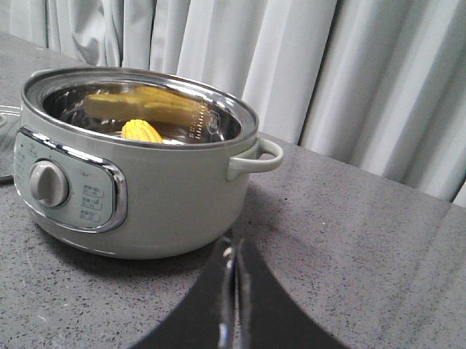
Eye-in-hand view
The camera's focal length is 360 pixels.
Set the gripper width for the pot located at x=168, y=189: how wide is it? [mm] 216 millimeters.
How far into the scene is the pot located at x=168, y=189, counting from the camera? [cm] 30.5 centimeters.
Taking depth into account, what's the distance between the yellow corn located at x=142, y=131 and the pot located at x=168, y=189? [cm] 13.2 centimeters.
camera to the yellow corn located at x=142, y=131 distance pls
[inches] 16.2 inches.
